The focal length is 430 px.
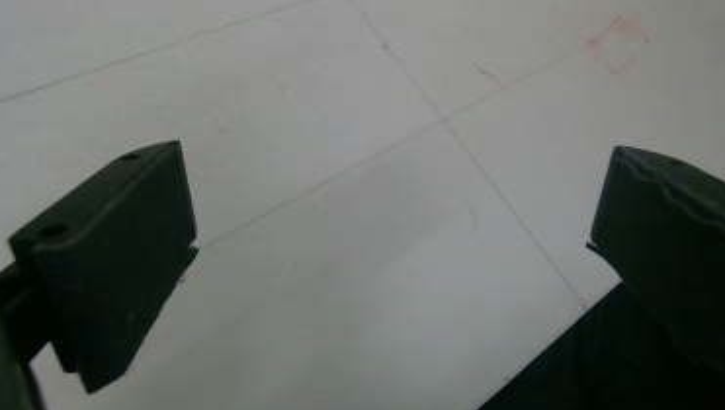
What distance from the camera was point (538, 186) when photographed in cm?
20.4

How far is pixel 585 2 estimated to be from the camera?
0.851 ft

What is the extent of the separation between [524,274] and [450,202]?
45 mm

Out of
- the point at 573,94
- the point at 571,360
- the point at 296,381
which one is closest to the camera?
the point at 296,381

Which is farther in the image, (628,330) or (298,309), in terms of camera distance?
(628,330)

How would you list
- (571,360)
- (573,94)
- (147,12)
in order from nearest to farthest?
(571,360), (147,12), (573,94)

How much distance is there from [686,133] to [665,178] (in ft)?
0.700

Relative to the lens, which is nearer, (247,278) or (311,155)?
(247,278)

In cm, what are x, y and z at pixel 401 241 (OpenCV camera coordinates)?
(1.7, 1.5, 18.0)

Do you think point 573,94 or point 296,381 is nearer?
point 296,381

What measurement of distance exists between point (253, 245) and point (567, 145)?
0.163 meters

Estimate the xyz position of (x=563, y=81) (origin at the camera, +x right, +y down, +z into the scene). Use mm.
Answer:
(112, -69, 232)

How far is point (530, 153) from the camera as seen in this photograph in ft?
0.689

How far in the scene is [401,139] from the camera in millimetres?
198

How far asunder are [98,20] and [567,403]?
0.851 ft

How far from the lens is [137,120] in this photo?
17.6 cm

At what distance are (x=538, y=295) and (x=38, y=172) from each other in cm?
20.8

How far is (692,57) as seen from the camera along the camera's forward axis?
0.857ft

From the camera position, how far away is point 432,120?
0.206 metres

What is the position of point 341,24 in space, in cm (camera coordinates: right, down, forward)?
(-1.1, -9.3, 21.6)

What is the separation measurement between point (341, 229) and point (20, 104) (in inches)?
5.41

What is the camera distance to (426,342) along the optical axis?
0.547 ft

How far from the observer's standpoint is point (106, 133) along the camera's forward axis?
0.564 feet
